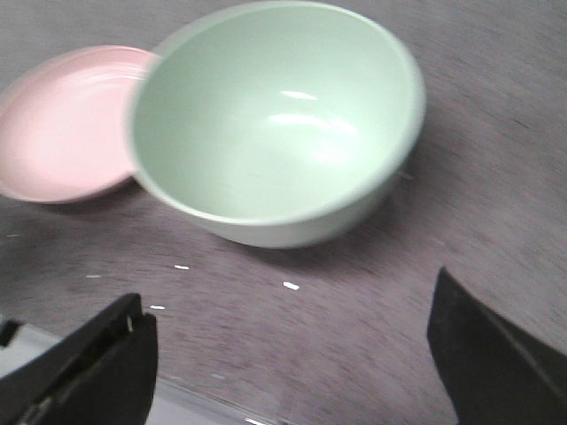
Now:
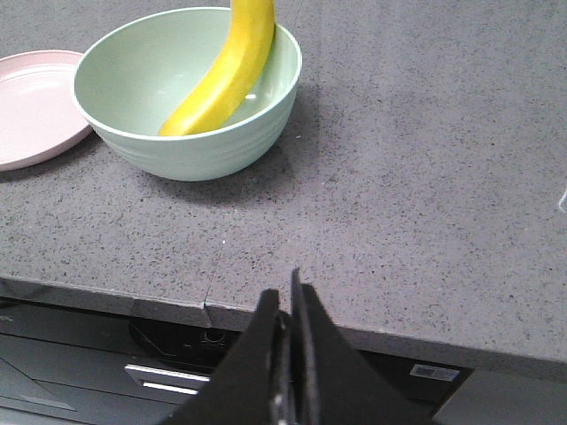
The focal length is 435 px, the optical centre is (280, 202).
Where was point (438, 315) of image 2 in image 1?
out of view
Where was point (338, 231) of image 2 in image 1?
hidden
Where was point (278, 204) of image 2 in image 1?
[377, 281]
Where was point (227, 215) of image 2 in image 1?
[310, 288]
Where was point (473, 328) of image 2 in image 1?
out of view
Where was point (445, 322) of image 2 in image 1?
out of view
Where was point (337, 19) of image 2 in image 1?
out of view
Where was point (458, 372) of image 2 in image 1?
out of view
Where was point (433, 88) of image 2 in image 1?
out of view
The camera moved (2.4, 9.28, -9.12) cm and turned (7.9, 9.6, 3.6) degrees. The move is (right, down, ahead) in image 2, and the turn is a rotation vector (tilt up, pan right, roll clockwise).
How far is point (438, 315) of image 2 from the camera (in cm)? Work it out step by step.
Same point in image 1: out of view, so can't triangulate
Estimated depth ≈ 32.3 cm
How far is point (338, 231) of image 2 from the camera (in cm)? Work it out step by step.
Same point in image 1: hidden, so can't triangulate
Estimated depth ≈ 37.6 cm
